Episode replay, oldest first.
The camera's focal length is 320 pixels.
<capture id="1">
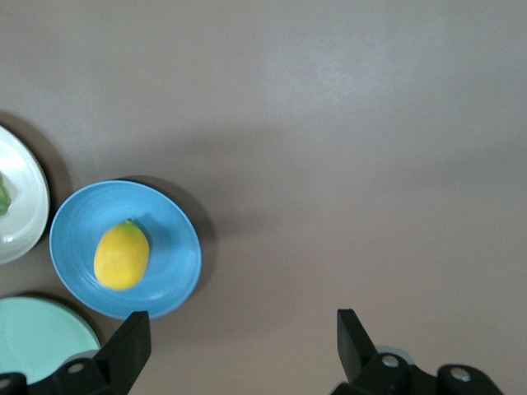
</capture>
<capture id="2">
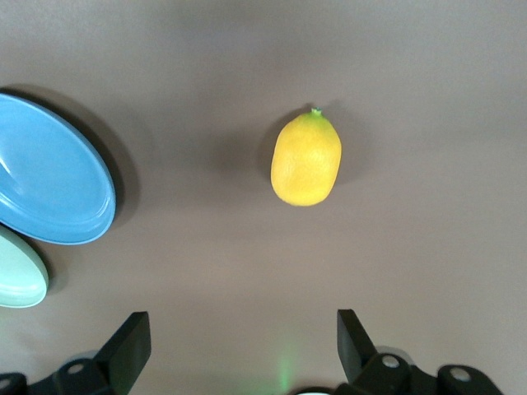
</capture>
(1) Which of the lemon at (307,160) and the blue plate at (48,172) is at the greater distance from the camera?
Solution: the blue plate
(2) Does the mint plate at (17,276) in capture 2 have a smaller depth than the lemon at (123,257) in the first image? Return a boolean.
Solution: false
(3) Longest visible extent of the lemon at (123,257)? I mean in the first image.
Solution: approx. 8.6 centimeters
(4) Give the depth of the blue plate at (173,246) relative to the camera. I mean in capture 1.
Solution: approx. 43.5 centimeters
